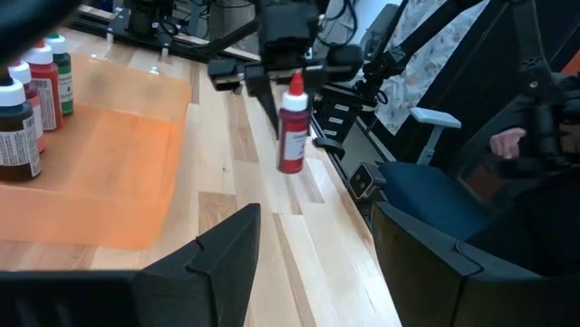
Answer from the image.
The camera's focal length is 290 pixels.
Query: Where along the depth axis is the red-labelled bottle seen at [39, 54], counting from the camera?
Result: 294mm
Query: Need to know: does aligning with the red-labelled bottle seen at [39, 54] require a leftward move of the jaws?
Result: yep
Query: Say whether I should move up or down, in my camera's view, to point at the white cap seen at [19, 71].
Result: up
Query: To get the green-capped bottle seen at [61, 60] straight ahead of the gripper, up or down in its camera view?
Result: up
Query: The gripper needs to line up with the green-capped bottle seen at [61, 60]; what side-to-side move does that take?
Result: left 275mm
Query: vertical gripper-frame offset to the red-labelled bottle seen at [39, 54]?
Result: up 61mm
Query: What forward distance along the approach axis separates the fingertips from the white cap seen at [19, 71]?
Result: 171mm
Query: What's the approach-axis offset to the green-capped bottle seen at [61, 60] from the fingertips?
Result: 256mm
